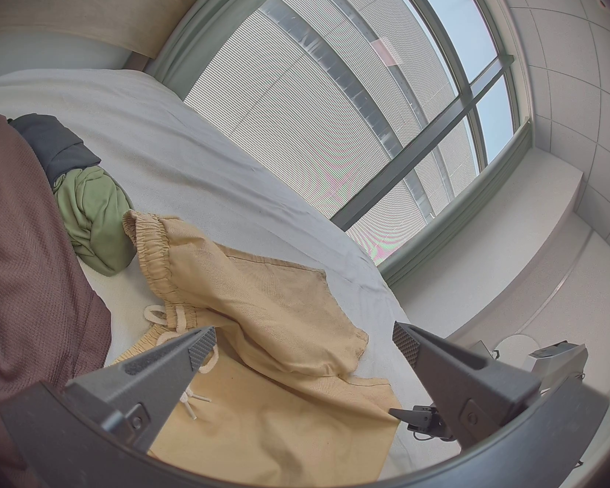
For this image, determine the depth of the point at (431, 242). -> 175.5 cm
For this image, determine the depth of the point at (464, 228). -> 175.1 cm
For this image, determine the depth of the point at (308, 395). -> 20.6 cm
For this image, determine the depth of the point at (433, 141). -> 117.5 cm
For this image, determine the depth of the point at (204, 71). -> 70.5 cm
